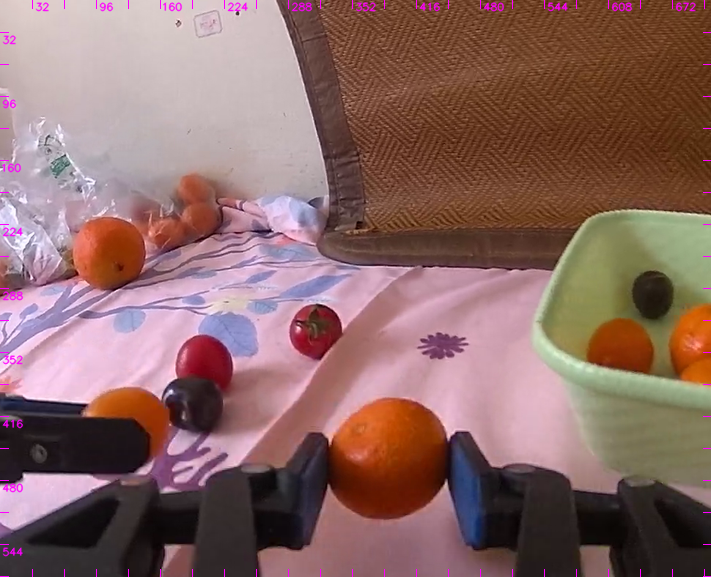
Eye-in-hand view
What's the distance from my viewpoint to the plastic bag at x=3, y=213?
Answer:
20.4 inches
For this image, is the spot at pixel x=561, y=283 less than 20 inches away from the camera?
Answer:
yes
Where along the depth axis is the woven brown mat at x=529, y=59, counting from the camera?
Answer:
14.8 inches
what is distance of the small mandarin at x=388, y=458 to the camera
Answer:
5.1 inches
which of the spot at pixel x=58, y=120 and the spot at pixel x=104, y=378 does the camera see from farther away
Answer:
the spot at pixel x=58, y=120
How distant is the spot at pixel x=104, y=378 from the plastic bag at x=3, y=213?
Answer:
13.9 inches
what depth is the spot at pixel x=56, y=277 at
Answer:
19.7 inches
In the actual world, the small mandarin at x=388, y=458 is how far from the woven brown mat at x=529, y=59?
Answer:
13.8 inches
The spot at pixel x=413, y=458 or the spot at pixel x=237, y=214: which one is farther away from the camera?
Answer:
the spot at pixel x=237, y=214
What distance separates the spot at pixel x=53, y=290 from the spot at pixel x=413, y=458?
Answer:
18.5 inches
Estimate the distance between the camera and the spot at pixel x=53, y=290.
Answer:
18.9 inches
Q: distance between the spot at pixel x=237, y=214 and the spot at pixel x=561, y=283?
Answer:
15.9 inches
